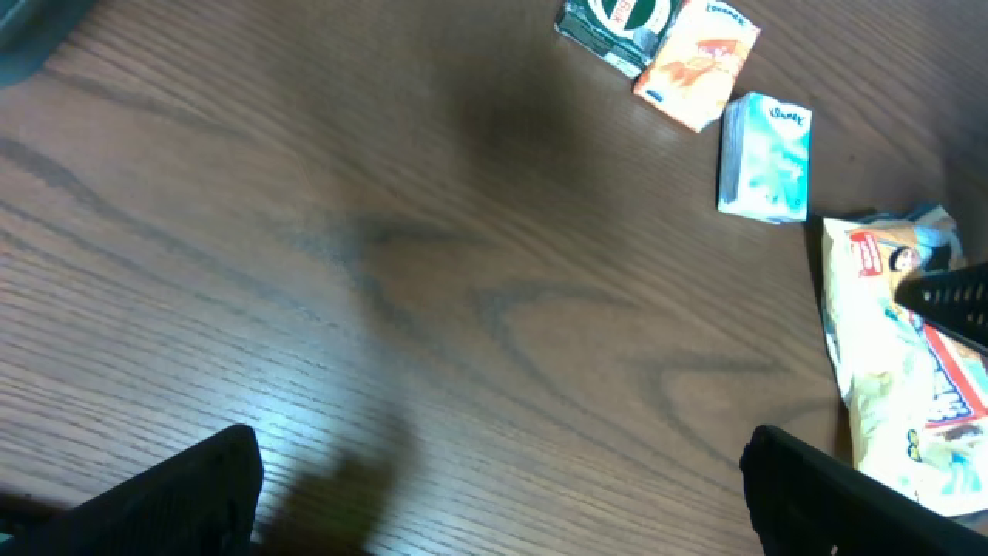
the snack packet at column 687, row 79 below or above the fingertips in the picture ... above
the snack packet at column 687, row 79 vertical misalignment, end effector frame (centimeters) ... up by 4.8
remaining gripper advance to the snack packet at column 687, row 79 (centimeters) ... 25.3
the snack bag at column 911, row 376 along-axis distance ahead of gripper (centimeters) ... 20.2
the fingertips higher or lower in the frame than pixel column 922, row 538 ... higher
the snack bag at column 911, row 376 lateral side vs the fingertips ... right
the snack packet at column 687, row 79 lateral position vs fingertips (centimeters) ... right by 11.5
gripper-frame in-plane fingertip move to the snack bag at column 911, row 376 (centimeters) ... right by 28.0, down by 13.3
